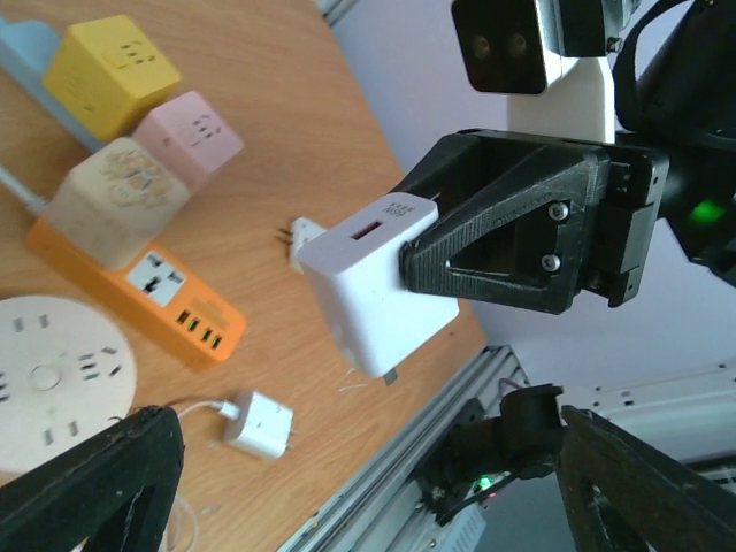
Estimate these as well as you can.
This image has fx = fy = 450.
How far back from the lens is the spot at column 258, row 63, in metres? I'd estimate 0.608 metres.
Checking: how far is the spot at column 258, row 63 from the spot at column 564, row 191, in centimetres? My estimate is 55.7 centimetres.
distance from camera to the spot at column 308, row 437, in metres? Its depth is about 0.411 metres.
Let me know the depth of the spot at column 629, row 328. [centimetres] It's 72.6 centimetres away.
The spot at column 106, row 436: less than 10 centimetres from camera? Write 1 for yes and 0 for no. 1
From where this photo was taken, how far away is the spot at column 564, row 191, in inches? Depth: 6.4 inches.
